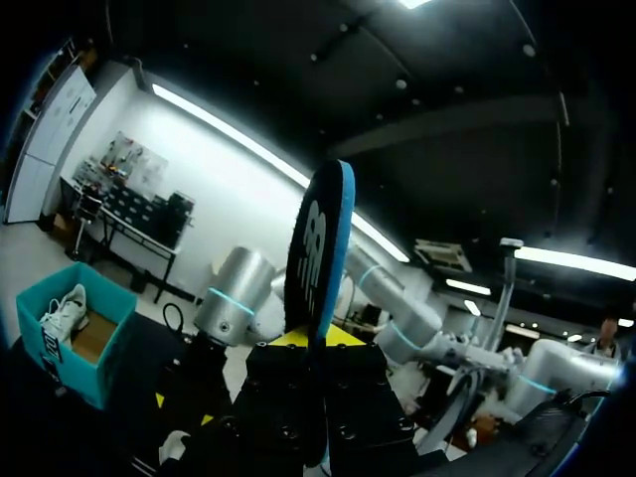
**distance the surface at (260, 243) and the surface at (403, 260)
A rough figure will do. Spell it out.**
Three hundred twenty-four centimetres.

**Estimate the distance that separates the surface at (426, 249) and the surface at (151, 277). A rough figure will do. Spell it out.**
Four hundred sixty-five centimetres.

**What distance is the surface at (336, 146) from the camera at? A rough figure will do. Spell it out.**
Two hundred seventy centimetres.

